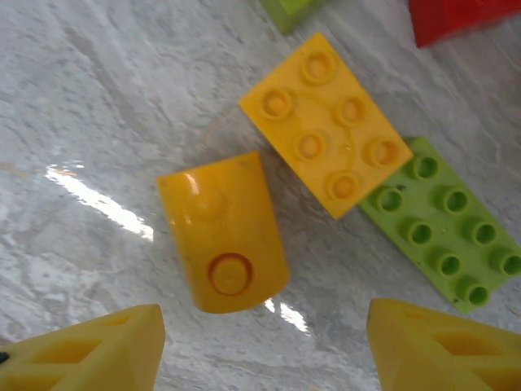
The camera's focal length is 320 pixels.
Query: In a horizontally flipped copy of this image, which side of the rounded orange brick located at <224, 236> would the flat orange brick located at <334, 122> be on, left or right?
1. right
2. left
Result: 2. left
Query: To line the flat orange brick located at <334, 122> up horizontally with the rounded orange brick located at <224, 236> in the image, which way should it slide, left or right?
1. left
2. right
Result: 1. left
